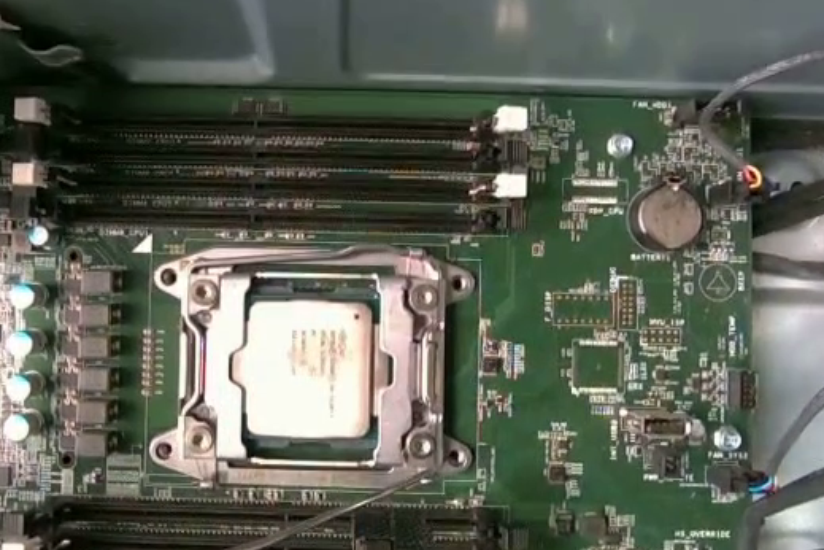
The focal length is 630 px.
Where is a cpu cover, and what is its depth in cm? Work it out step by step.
Location: (426, 363)
Opposite edges: (181, 365), (443, 369)
Size in pixels = √((443 - 181)² + (369 - 365)²) = 262 px
Physical size ≈ 8.3 cm
Distance from the camera = focal length · physical size / size in pixels = 630 · 8.3 / 262 = 20.0 cm
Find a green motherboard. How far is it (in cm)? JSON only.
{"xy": [597, 363], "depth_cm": 20.2}
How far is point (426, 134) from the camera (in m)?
0.202
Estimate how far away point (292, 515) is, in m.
0.198
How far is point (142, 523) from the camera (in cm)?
19.8
